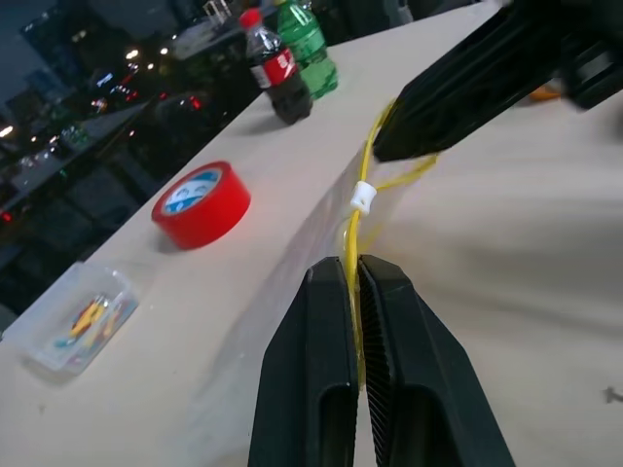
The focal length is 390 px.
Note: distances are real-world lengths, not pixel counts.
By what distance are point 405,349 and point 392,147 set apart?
0.107 meters

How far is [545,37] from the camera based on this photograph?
0.120m

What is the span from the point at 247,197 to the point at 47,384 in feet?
0.858

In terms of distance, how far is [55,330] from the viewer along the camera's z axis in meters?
0.398

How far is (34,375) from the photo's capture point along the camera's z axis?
1.213ft

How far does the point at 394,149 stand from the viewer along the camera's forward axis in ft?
0.507

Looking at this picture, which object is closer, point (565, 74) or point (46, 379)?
point (565, 74)

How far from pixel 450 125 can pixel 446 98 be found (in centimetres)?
1.0

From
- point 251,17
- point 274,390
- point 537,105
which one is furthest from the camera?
point 251,17

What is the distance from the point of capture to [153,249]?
0.455 metres

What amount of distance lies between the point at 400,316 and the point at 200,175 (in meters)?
0.417

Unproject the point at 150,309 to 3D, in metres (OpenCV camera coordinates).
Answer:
(-0.153, 0.068, 0.368)

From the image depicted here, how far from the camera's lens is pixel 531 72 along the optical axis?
0.413 ft

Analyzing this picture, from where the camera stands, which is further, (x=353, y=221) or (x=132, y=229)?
(x=132, y=229)

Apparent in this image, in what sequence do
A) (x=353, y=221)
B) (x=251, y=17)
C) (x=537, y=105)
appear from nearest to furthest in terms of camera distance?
1. (x=353, y=221)
2. (x=537, y=105)
3. (x=251, y=17)

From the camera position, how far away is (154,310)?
365mm

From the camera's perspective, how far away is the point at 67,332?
385mm

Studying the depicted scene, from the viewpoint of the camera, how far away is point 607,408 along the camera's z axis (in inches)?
6.28

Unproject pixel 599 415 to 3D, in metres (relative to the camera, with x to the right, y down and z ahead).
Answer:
(0.119, 0.073, 0.159)

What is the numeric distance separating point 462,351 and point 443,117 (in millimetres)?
100

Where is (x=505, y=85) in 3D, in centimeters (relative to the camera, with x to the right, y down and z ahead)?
(6.6, -5.2, 12.9)

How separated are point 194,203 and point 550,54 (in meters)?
0.340
